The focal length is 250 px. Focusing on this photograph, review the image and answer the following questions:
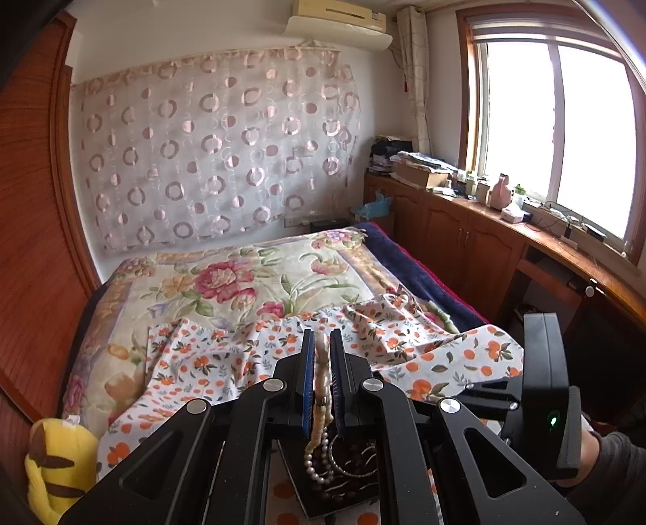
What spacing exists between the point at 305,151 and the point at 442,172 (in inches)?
41.46

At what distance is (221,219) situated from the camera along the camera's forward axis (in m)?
1.813

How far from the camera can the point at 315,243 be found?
126.7cm

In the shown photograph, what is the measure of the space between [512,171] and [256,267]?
1816 mm

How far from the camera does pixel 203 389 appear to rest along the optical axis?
53.0 centimetres

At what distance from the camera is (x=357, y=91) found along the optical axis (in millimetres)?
1676

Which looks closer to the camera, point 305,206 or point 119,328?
point 119,328

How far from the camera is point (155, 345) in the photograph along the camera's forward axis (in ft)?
2.089

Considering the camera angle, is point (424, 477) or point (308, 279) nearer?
point (424, 477)

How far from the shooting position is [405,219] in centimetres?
177.5

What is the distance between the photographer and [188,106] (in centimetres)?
127.2

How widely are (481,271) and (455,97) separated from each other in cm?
138.2

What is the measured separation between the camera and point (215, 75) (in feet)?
4.026

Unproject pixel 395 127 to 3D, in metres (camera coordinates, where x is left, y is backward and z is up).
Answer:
(-0.677, -1.957, 1.370)

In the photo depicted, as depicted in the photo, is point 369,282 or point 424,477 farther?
point 369,282

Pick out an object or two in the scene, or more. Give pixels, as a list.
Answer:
- black box [307, 501]
- pearl necklace [319, 453]

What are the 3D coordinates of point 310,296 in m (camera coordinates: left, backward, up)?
(0.045, -0.910, -0.080)

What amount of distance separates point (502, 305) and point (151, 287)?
179.2cm
